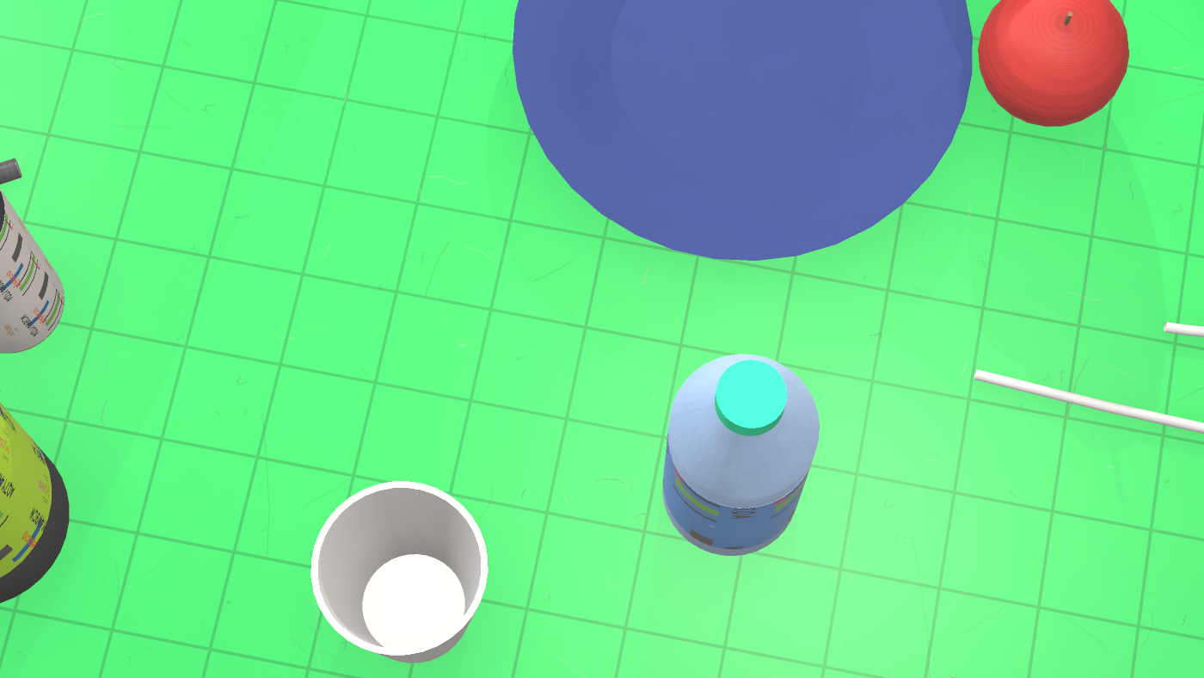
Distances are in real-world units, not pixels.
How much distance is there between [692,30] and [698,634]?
31.5cm

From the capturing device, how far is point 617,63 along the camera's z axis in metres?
1.23

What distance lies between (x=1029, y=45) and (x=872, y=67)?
3.67 inches

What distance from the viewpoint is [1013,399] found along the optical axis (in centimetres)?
117.9

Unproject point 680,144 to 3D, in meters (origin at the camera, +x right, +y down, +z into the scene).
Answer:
(0.040, -0.099, 1.215)

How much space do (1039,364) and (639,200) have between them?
0.21 m

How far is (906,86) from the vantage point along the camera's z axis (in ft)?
4.00

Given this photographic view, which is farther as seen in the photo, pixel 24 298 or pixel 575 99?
pixel 575 99

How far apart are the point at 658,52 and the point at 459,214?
134 mm

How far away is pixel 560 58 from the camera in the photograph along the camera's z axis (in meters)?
1.22

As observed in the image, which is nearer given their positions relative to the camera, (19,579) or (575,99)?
(19,579)

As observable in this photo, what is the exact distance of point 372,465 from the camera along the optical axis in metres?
1.17

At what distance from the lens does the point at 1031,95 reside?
3.852 ft

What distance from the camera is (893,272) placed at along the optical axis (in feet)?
3.93

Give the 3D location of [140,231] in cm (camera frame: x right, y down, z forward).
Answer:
(-23.3, -5.5, 120.5)

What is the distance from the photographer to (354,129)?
1222 millimetres

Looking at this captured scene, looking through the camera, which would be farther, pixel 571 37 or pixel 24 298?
pixel 571 37
